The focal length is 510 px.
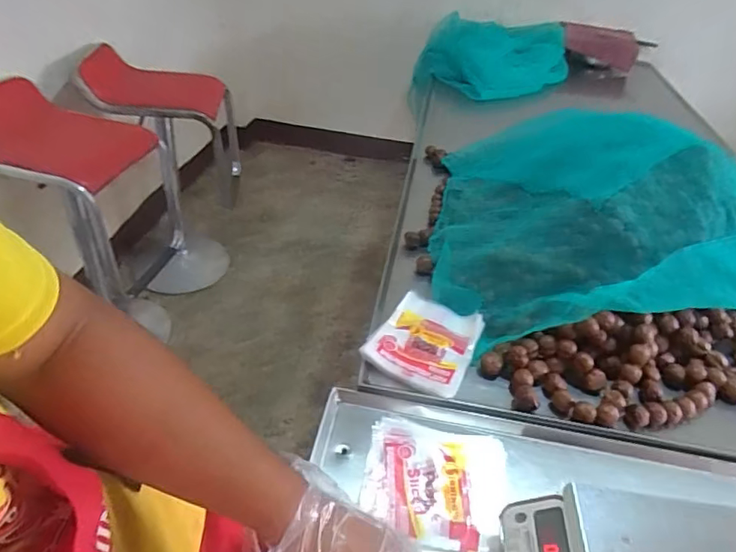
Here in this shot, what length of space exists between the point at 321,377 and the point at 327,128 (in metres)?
1.476

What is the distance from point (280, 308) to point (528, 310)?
1.293 metres

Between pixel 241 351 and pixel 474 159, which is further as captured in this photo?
pixel 241 351

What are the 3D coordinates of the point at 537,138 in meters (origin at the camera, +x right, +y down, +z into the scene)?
(0.411, -0.333, 1.186)

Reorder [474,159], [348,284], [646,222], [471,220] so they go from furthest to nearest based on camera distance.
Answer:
[348,284], [474,159], [471,220], [646,222]

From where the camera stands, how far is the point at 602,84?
2.178 meters

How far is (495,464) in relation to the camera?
0.729m

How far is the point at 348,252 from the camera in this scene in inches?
87.23

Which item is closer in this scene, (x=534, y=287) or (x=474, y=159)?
(x=534, y=287)

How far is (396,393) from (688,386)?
496 mm

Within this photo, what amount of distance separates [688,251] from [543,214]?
0.842 ft

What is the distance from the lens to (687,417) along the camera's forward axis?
792 mm

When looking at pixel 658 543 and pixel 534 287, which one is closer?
pixel 658 543

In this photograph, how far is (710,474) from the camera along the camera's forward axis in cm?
73.0

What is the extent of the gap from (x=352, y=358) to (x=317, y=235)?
2.105ft

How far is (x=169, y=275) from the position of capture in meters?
2.017

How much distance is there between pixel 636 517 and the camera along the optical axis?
568 millimetres

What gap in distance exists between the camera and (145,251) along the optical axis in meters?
2.172

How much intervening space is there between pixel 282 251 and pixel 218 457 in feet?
5.886

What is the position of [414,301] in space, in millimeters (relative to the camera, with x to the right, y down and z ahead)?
(88, 45, 939)

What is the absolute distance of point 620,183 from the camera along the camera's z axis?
934mm

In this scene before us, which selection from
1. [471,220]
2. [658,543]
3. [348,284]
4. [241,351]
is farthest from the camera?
[348,284]

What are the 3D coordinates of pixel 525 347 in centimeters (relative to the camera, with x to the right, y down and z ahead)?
(25.8, 11.5, 82.9)
